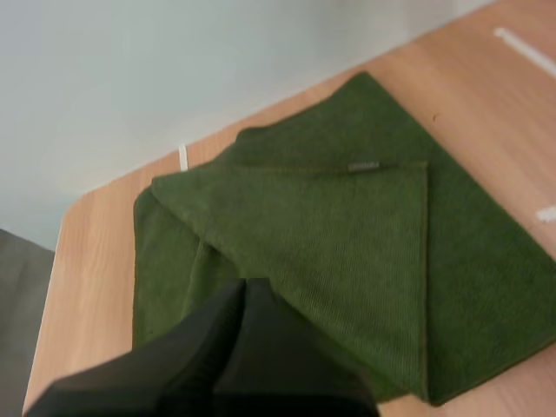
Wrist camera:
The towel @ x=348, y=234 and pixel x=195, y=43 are 28.3 cm apart.
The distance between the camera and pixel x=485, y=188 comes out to 34.5 cm.
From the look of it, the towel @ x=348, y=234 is 34.6 cm from the camera.
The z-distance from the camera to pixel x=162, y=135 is 47.9 cm.
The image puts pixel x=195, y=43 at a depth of 39.4 cm.
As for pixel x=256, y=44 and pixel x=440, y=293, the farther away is pixel x=256, y=44.
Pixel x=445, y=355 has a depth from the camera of 26.1 cm.
